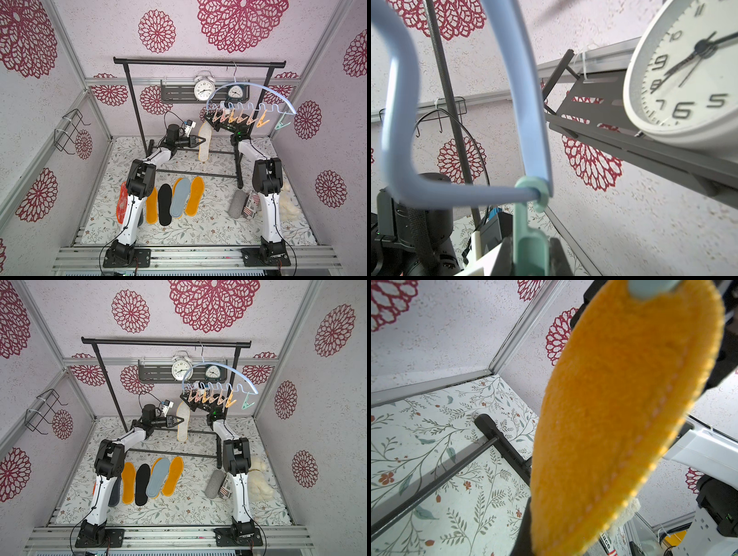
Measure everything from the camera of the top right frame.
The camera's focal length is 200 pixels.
Q: How far should you strafe to line up with the white clock seen at (727, 52)?
1. 3.7 inches left
2. 3.7 inches right
A: 2. 3.7 inches right
Q: gripper pushed 3 inches where it points... still short of the white clock seen at (727, 52)?
1. No
2. Yes
A: 1. No
Q: Robot, is the mint clothespin seen at (530, 258) under 0.32 inches from your finger tips?
1. No
2. Yes
A: 1. No
Q: End effector frame, image vertical: up or down toward the white clock seen at (727, 52)?
1. up
2. down
A: 1. up
